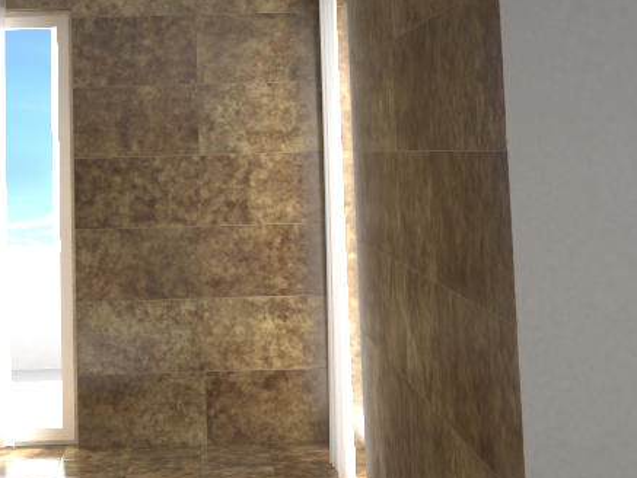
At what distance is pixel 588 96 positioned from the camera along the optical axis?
265 cm

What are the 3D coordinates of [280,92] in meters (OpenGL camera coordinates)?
(-0.19, 0.74, -6.40)

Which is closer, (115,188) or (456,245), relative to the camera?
(456,245)

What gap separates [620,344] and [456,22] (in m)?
0.85

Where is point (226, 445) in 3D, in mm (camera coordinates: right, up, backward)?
(-464, -995, -6490)

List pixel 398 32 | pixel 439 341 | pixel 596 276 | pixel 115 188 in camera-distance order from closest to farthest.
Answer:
pixel 596 276 → pixel 439 341 → pixel 398 32 → pixel 115 188

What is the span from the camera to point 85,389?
6413mm

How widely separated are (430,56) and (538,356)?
1.04 meters

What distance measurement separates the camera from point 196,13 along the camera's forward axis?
249 inches

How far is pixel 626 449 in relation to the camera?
271 cm

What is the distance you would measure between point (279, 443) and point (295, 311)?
25.4 inches

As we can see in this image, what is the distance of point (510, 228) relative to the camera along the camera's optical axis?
105 inches

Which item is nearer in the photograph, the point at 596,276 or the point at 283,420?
the point at 596,276

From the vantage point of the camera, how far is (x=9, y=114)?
21.7 metres

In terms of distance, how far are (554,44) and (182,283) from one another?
401cm

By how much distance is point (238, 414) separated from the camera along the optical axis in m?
6.49

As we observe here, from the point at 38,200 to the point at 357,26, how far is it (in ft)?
59.0

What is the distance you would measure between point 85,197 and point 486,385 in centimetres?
372

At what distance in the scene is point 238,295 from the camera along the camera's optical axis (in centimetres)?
645

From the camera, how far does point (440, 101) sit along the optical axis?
332 cm

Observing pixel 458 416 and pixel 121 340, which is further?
pixel 121 340

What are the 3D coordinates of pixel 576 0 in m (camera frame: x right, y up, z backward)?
(0.54, 0.50, -2.64)

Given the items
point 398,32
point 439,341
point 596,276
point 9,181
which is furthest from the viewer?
point 9,181
